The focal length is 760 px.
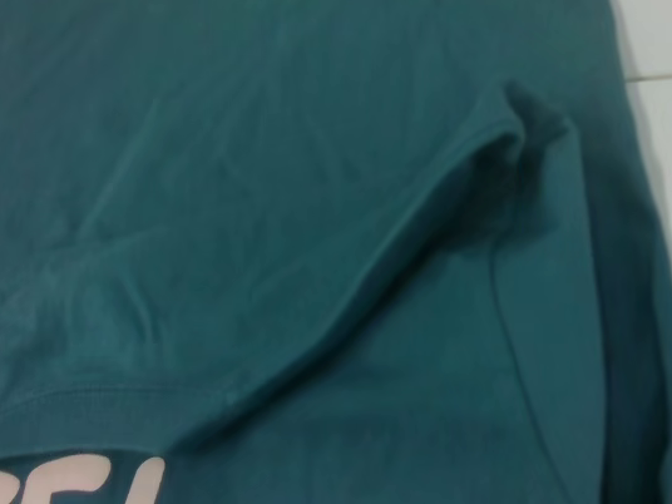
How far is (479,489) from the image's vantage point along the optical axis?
23.1 cm

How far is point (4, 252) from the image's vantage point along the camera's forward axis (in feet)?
1.188

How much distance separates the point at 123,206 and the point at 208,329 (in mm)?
89

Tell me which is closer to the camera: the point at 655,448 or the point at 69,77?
the point at 655,448

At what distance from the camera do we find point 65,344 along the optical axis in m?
0.318

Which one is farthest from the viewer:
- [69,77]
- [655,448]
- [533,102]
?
[69,77]

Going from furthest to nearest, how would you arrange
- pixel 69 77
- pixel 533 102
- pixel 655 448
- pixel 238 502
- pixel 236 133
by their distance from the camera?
pixel 69 77, pixel 236 133, pixel 533 102, pixel 238 502, pixel 655 448

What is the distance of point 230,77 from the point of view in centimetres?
38.4

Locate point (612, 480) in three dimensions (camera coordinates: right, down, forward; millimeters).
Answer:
(81, 67, 221)

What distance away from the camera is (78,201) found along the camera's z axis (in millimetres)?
366

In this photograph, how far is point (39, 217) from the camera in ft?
1.208

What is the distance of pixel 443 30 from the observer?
1.154ft

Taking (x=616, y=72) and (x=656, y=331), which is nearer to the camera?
(x=656, y=331)

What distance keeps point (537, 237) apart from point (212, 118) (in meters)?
0.175

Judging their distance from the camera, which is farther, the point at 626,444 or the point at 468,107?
the point at 468,107

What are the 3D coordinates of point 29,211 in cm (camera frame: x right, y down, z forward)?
(-14.7, -2.0, 37.3)

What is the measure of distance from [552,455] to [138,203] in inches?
8.48

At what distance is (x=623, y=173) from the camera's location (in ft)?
0.905

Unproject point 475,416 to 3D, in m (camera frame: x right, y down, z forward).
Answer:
(0.045, 0.053, 0.244)

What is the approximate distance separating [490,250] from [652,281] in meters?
0.056

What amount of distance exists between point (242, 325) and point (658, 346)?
0.149m

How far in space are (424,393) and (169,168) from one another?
17.3 centimetres

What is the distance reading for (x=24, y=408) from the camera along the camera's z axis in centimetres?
30.6
